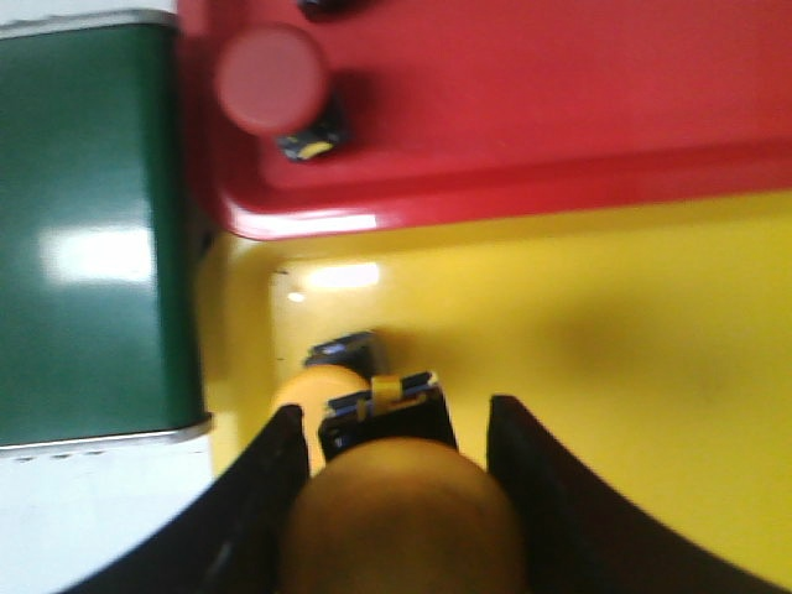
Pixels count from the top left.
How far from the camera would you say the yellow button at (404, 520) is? About 8.6 cm.
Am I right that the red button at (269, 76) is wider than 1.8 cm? Yes.
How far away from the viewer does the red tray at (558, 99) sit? About 27.0 cm.
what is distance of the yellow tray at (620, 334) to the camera About 28.1 cm.
